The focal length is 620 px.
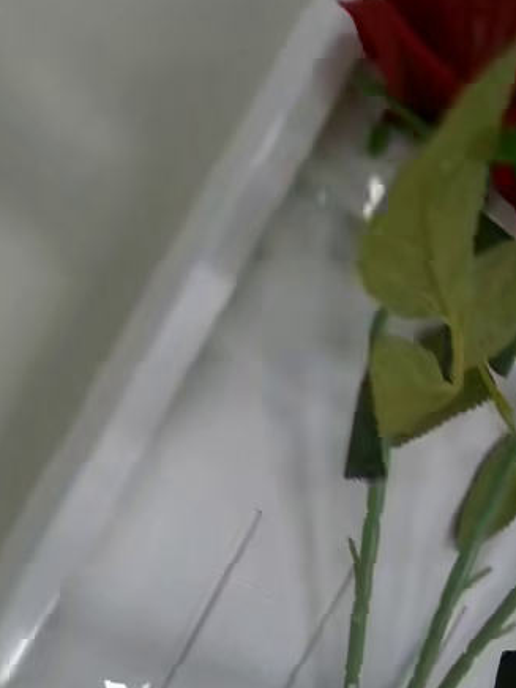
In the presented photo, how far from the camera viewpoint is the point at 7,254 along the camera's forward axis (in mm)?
184

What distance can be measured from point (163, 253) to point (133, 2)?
76mm

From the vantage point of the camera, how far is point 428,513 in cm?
25.0

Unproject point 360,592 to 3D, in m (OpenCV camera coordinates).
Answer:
(0.040, 0.097, 0.239)

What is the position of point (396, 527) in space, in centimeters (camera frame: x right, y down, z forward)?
(5.4, 7.2, 24.4)

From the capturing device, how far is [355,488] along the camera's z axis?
9.24 inches

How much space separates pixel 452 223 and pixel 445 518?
0.153 metres

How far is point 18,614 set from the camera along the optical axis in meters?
0.160

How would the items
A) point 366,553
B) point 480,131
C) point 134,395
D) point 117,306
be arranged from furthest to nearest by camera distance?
point 366,553 > point 117,306 > point 134,395 > point 480,131

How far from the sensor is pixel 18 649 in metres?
0.162

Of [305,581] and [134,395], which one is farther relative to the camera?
[305,581]

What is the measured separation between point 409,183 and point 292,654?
7.22 inches

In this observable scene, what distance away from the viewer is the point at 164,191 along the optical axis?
200mm

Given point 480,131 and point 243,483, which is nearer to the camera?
point 480,131

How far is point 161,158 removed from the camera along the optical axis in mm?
198

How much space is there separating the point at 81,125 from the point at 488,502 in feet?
0.664

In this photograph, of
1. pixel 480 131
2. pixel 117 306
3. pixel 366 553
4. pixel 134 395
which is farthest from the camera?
pixel 366 553

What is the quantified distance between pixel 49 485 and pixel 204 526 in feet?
0.181

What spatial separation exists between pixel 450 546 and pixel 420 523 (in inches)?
0.80

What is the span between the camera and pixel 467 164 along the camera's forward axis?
0.131m

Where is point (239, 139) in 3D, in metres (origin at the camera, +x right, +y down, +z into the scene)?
(-0.006, -0.067, 0.206)

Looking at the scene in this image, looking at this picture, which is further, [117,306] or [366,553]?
[366,553]

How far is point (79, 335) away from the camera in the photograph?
7.69 inches
